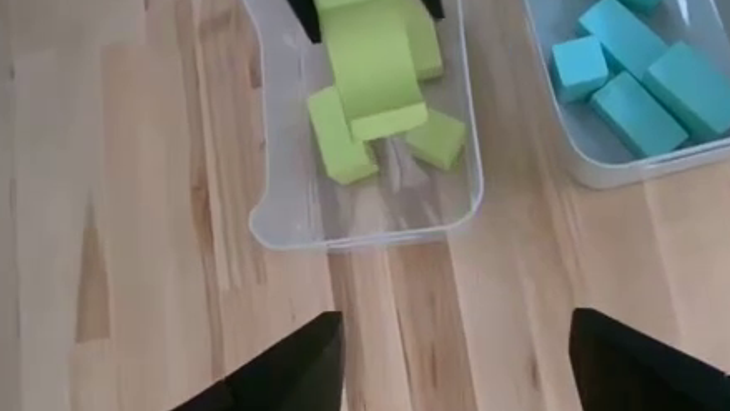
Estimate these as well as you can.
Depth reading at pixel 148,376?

41.5 centimetres

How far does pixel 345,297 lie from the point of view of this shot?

38.6 centimetres

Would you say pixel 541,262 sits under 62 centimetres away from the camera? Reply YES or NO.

YES

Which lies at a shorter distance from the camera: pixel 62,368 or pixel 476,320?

Pixel 476,320

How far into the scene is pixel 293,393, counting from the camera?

7.1 centimetres

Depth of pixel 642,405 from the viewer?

7.5 centimetres

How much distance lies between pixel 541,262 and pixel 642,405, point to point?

28.9 centimetres

